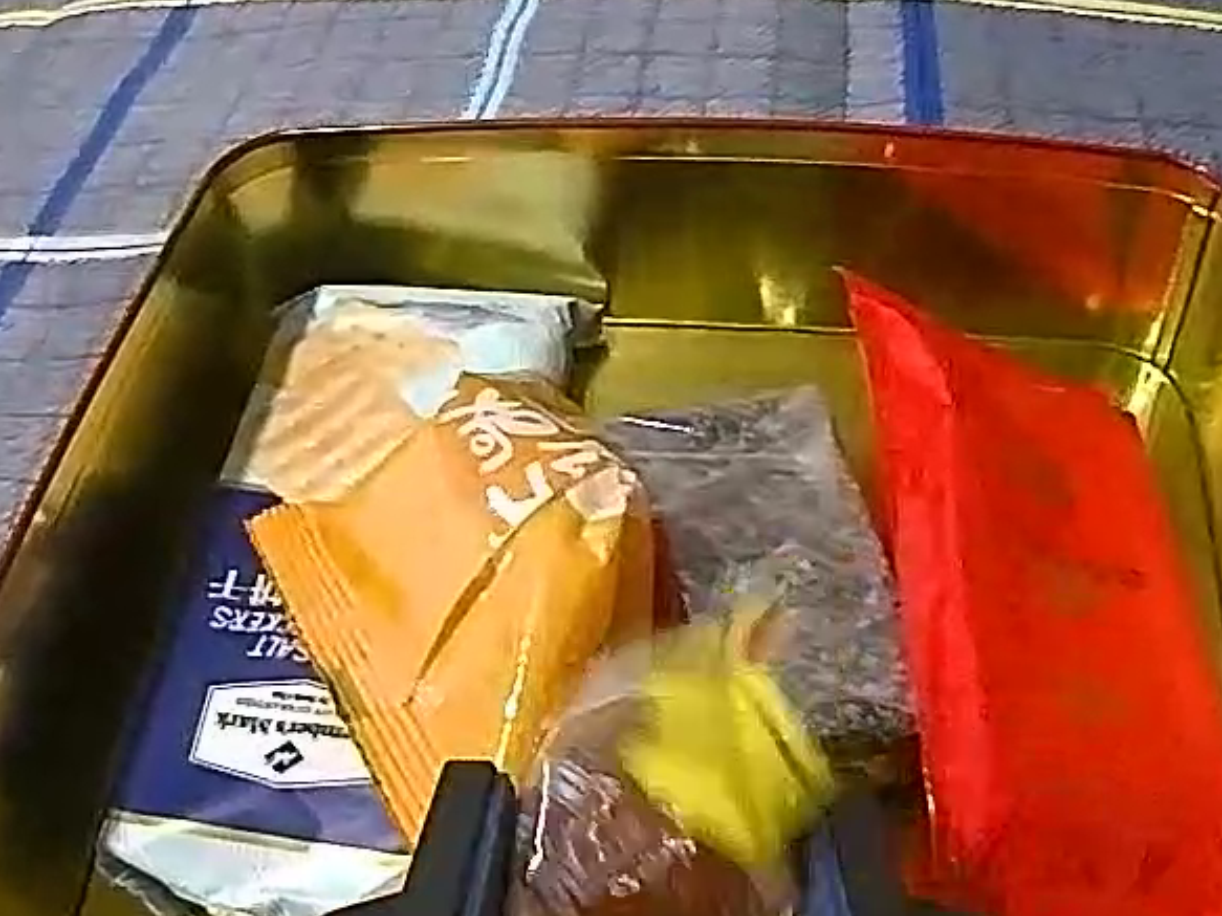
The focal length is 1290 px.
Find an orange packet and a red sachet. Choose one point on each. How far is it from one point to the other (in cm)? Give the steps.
Orange packet: at (485, 558), depth ≈ 16.0 cm
Red sachet: at (1080, 730), depth ≈ 15.6 cm
Gap in the image plane ≈ 7.8 cm
Depth gap = 16.0 − 15.6 = 0.4 cm
Total distance = √(gap in the image plane² + depth gap²) = √(7.8² + 0.4²) = 7.8 cm
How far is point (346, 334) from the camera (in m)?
0.225
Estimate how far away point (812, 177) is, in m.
0.210
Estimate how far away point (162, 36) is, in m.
0.336
